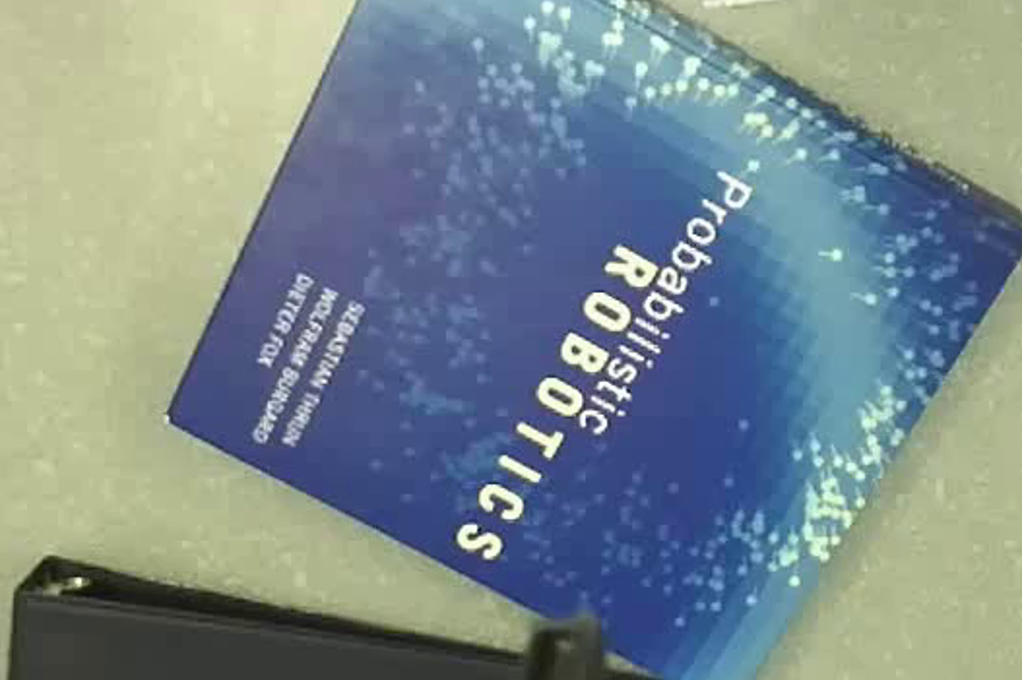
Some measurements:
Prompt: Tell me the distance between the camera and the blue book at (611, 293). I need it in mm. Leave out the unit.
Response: 496

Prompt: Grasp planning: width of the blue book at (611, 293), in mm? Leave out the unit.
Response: 235

